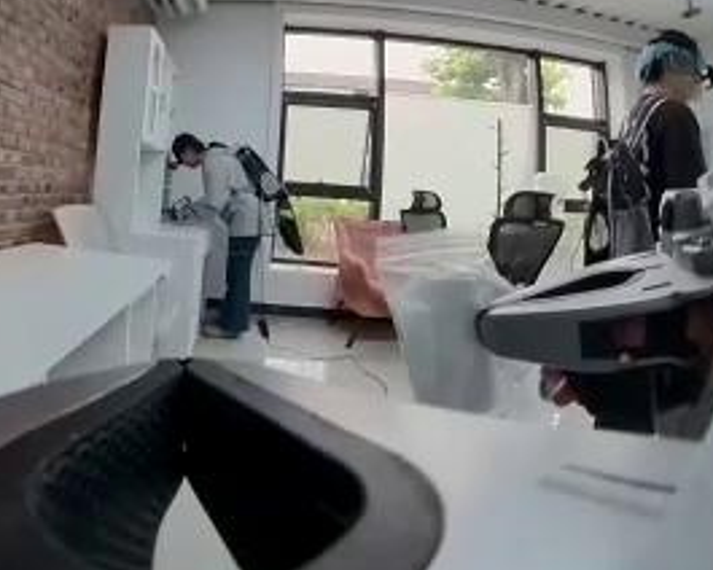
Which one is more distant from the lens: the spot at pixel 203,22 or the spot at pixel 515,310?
The spot at pixel 203,22 is further.
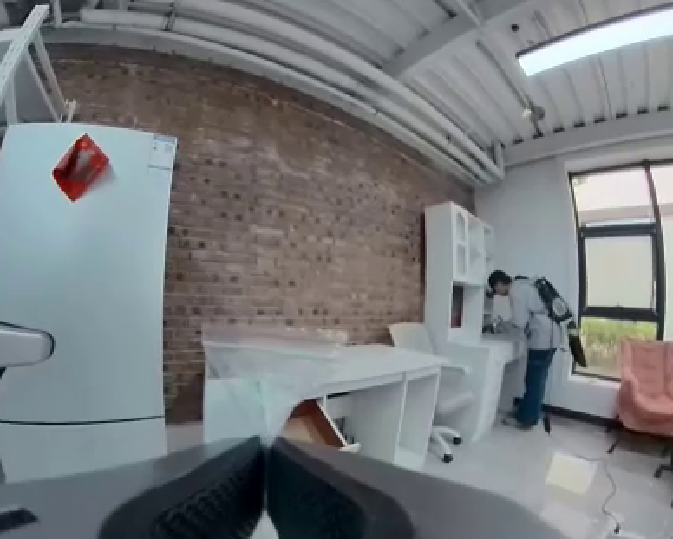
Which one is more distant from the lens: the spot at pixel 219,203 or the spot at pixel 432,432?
The spot at pixel 432,432 is further.
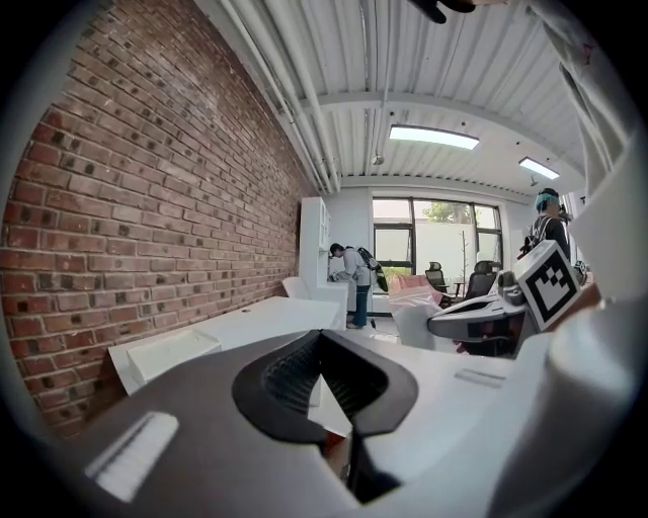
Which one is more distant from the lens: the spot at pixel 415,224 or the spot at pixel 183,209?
The spot at pixel 415,224 is further.
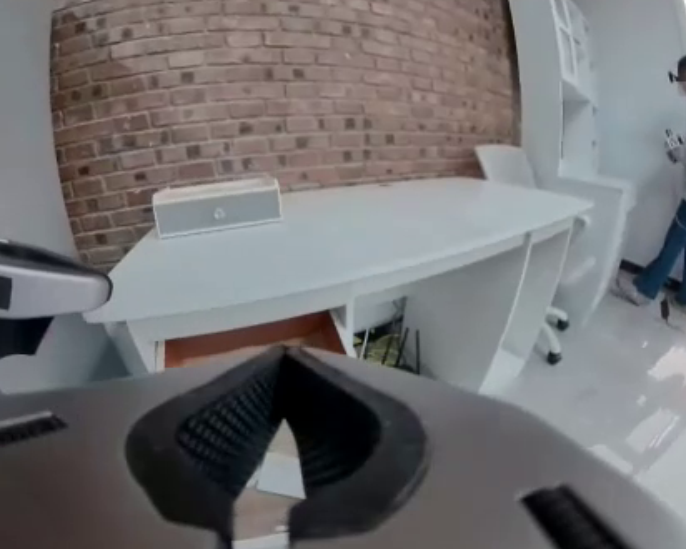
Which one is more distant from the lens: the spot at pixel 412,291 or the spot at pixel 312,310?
The spot at pixel 412,291 is further.
